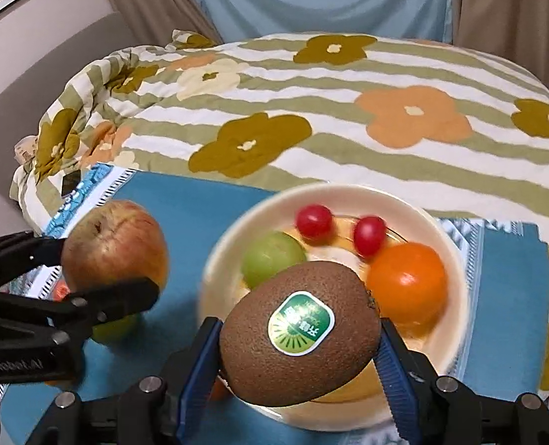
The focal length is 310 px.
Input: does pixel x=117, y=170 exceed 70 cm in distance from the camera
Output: nope
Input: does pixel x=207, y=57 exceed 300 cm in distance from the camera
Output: nope
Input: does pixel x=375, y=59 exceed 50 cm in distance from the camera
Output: yep
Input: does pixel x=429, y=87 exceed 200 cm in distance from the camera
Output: nope
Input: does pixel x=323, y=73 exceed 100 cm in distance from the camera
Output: nope
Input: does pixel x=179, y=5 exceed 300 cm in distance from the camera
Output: nope
